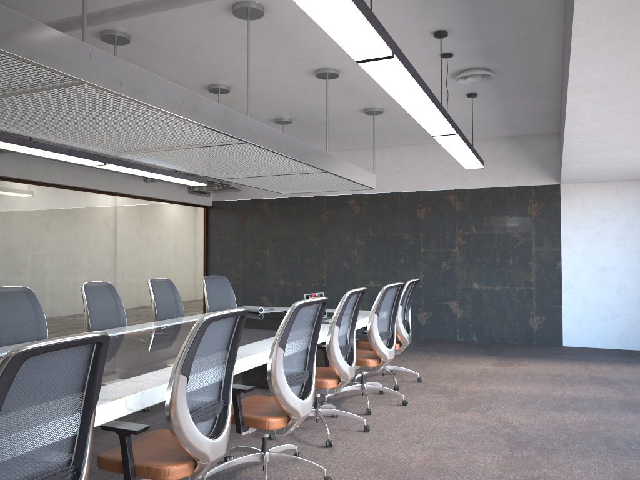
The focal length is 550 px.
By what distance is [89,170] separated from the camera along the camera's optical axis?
8306 mm

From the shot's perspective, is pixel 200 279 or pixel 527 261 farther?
pixel 200 279

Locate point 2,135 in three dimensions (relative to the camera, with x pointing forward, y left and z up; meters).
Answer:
(5.10, 2.92, 0.96)

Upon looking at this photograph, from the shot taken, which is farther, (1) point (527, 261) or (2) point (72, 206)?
(1) point (527, 261)

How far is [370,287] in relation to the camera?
9.90 m

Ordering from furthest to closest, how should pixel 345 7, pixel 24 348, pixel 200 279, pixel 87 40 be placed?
pixel 200 279
pixel 87 40
pixel 345 7
pixel 24 348

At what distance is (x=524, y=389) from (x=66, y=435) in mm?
5025

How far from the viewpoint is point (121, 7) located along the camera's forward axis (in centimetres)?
392

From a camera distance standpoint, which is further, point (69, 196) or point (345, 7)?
point (69, 196)

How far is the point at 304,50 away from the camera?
523 cm

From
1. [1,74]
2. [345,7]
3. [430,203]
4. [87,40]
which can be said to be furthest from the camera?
[430,203]

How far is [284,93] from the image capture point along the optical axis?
21.6 feet

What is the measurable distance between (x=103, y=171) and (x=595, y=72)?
720 cm

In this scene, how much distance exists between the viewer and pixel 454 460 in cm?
383

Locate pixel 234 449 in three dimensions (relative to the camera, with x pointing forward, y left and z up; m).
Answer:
(3.73, 0.58, -1.41)

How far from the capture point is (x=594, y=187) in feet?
28.0

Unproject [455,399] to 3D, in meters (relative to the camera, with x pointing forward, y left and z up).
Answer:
(5.47, -1.34, -1.57)

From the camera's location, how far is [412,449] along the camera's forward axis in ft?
13.3

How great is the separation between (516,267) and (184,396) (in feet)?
24.6

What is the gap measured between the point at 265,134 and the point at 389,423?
2.63 meters

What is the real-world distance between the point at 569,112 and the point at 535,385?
3.08 meters

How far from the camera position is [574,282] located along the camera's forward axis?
862 cm

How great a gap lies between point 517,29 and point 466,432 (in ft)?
11.2
